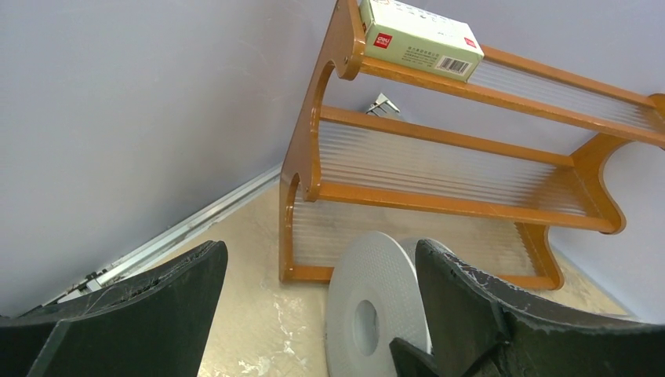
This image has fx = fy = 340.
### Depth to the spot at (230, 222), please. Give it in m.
approx. 0.482 metres

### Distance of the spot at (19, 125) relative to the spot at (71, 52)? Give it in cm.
approx. 6.8 centimetres

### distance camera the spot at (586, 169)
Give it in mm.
approx. 556 millimetres

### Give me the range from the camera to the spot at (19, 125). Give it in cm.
approx. 24.6 centimetres

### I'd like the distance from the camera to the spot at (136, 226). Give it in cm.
approx. 42.8 centimetres

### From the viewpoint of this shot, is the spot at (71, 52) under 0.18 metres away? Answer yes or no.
no

